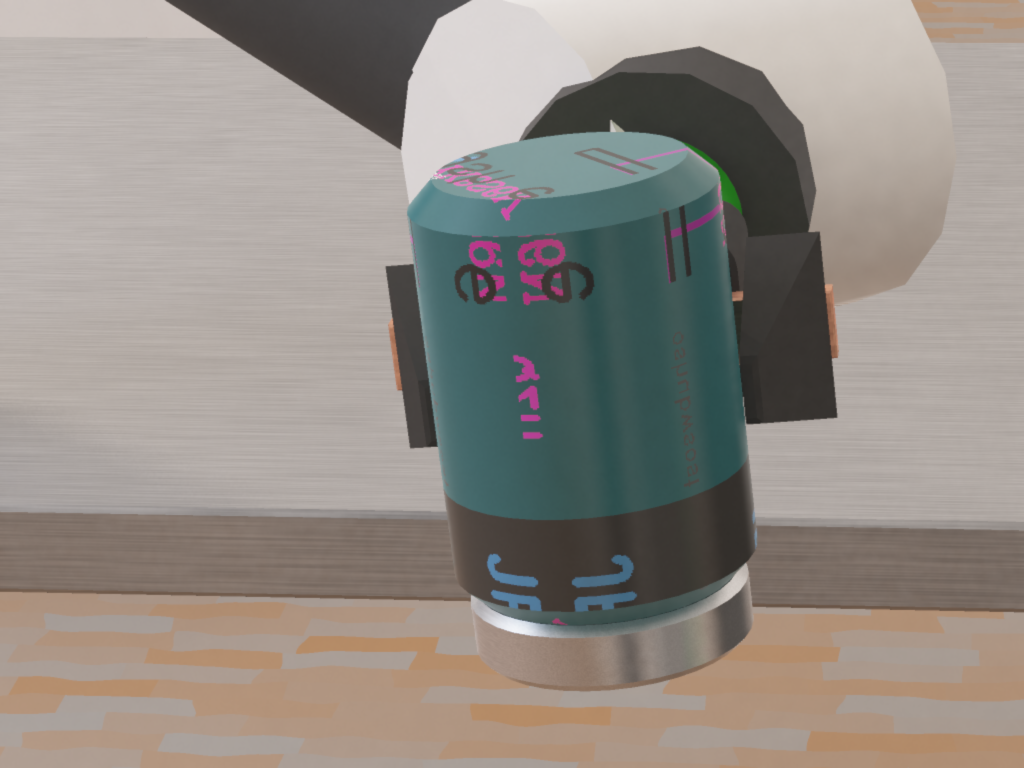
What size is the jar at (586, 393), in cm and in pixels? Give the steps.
True span: about 12.0 cm
Edges: (556, 135), (621, 688)
Span in pixels = sqrt((621 - 556)^2 + (688 - 135)^2) = 557 px
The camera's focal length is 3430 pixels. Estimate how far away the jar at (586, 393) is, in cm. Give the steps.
Distance = focal length * true span / span in pixels = 3430 * 12.0 / 557 = 73.9 cm
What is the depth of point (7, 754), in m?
2.52
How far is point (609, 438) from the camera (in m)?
0.70
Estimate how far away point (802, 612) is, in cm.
275.2
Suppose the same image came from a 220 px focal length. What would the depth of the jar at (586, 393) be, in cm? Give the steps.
Distance = focal length * true span / span in pixels = 220 * 12.0 / 557 = 4.7 cm
